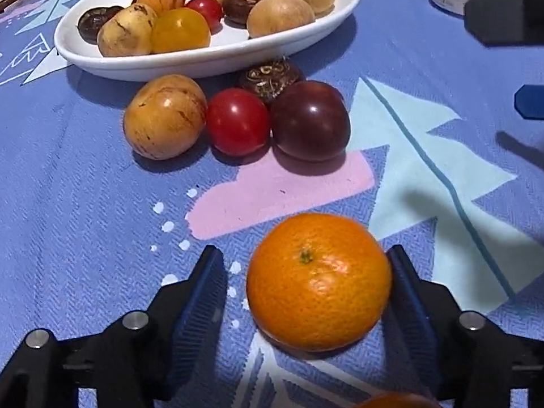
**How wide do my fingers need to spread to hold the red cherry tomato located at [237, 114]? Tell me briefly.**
The red cherry tomato located at [237, 114] is approximately 3.0 cm in width.

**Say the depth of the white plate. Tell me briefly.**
The distance from the camera to the white plate is 17.5 cm.

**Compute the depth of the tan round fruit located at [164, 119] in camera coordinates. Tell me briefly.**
The tan round fruit located at [164, 119] is at a depth of 14.7 cm.

